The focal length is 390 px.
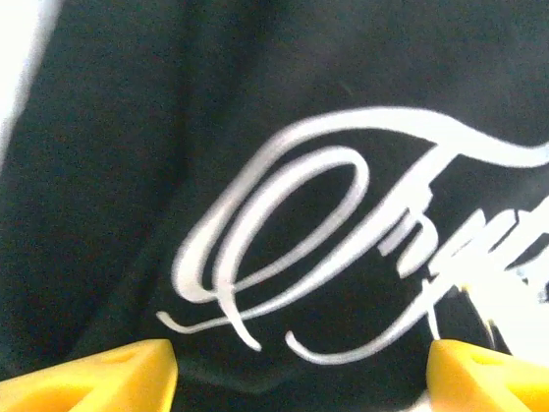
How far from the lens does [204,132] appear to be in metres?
0.08

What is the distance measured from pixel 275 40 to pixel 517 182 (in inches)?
2.56

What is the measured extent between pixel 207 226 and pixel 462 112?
6.2cm

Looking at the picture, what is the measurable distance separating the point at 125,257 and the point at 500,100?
0.09m

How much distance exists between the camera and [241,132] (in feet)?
0.27

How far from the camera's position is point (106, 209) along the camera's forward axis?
8.7 centimetres

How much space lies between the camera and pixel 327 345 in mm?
97

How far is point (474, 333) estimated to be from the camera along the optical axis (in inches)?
3.84

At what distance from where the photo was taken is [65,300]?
3.56 inches

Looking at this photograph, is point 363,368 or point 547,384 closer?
point 547,384

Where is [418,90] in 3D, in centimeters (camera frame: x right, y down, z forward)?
(3.1, -2.5, 8.2)

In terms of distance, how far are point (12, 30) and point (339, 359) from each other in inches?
3.91

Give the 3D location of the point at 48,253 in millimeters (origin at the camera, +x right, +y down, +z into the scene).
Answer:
(-50, 10, 87)

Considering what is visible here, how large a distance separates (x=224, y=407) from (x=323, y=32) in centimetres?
9.1

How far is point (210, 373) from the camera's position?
0.10m

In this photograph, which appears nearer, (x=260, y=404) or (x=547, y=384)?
(x=547, y=384)

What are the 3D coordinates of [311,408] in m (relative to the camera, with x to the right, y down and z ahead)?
(0.009, 0.051, 0.095)

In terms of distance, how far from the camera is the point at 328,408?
95 mm

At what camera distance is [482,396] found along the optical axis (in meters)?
0.06

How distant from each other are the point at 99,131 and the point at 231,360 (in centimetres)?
6.2
